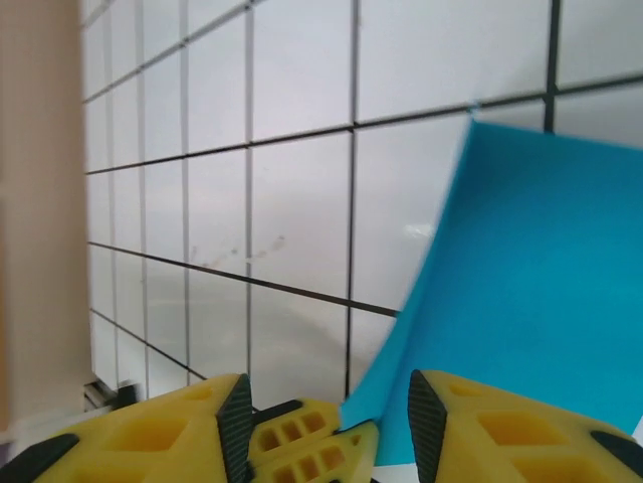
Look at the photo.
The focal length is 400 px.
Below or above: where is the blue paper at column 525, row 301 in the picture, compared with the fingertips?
In the picture, the blue paper at column 525, row 301 is above the fingertips.
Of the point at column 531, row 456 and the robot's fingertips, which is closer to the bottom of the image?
The point at column 531, row 456 is closer to the bottom edge than the robot's fingertips.
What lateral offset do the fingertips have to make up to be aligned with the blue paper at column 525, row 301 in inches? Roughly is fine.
Laterally, the blue paper at column 525, row 301 lies away from the gripper tips by 3 inches right.
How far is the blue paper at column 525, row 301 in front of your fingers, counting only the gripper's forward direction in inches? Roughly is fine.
In the pointing direction, the distance still to close between the jaws and the blue paper at column 525, row 301 is 3 inches.
